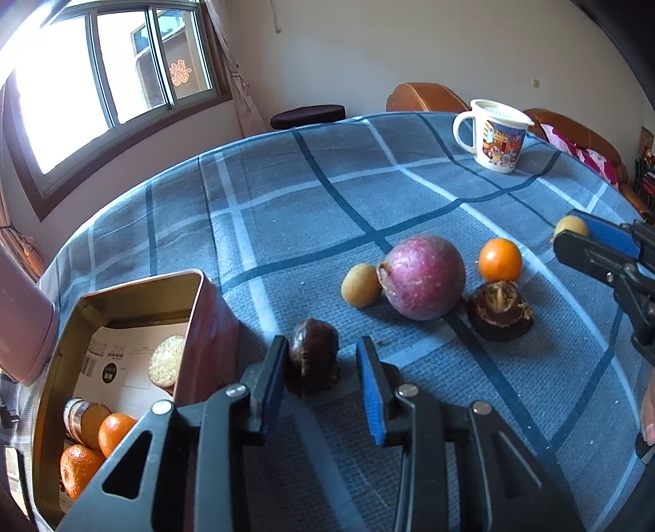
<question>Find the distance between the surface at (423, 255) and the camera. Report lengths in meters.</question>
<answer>0.119 meters</answer>
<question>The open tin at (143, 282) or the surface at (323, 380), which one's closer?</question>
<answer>The surface at (323, 380)</answer>
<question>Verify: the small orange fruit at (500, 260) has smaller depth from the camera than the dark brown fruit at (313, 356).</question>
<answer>No</answer>
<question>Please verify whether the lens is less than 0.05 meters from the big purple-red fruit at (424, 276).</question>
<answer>No</answer>
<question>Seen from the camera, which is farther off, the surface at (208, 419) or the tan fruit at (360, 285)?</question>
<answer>The tan fruit at (360, 285)</answer>
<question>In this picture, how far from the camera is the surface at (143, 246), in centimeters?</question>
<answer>22.9 centimeters</answer>
